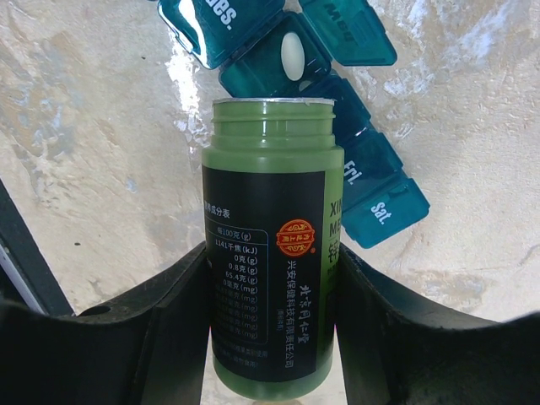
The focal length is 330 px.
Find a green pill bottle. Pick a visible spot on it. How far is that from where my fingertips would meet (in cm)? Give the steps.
Where the fingertips would meet: at (273, 247), depth ≈ 14.9 cm
Green pill bottle: at (272, 159), depth ≈ 9.4 cm
Ahead = object depth − fingertip depth = 9.4 − 14.9 = -5.5 cm
Right of the fingertips ≈ 0.0 cm
Down from the fingertips ≈ -3.1 cm
Distance = √(ahead² + right² + down²) = √((-5.5)² + 0.0² + (-3.1)²) = 6.3 cm
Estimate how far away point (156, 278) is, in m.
0.098
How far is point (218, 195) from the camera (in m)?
0.103
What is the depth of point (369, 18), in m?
0.084
